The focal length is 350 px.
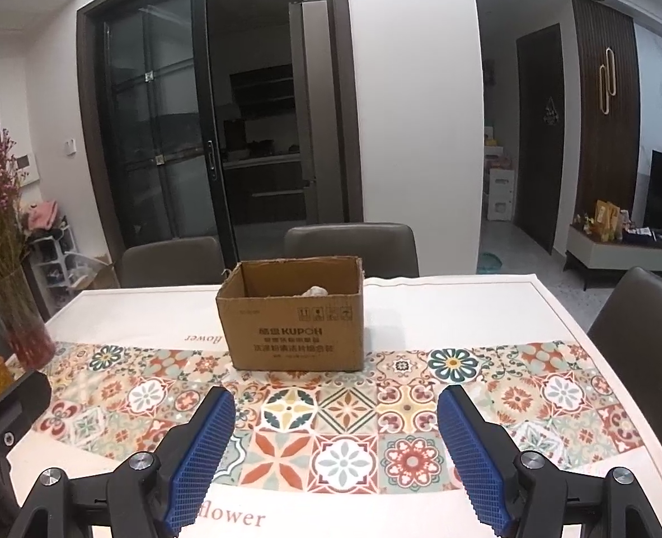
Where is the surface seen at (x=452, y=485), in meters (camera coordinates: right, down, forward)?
(0.152, 0.264, 0.347)

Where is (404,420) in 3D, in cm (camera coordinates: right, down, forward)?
(10.7, 21.7, 45.6)

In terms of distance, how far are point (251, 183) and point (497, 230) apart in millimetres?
2660

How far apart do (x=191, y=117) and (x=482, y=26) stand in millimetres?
3324

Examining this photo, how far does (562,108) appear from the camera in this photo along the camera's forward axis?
2.184 metres

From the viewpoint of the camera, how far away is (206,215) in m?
1.852

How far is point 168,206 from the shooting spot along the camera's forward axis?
183.0 centimetres

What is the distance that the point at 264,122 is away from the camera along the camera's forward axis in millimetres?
3661

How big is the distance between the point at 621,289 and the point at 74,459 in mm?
1154

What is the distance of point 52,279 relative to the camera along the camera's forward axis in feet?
5.628

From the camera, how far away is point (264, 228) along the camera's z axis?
12.111 feet

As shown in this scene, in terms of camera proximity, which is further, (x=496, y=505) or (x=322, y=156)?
(x=322, y=156)

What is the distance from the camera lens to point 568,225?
2.334 meters

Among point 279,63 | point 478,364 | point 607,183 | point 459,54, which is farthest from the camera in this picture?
point 279,63

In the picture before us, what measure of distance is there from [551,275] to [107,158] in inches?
127.54

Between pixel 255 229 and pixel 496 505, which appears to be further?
pixel 255 229

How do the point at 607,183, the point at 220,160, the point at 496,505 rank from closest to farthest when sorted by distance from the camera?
1. the point at 496,505
2. the point at 220,160
3. the point at 607,183

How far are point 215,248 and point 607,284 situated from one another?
270.3 cm

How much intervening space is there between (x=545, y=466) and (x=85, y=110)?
2.283 metres

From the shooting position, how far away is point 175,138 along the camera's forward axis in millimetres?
1662

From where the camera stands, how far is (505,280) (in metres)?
0.818

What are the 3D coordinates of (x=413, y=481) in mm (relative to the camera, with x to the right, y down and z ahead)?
(103, 262, 362)
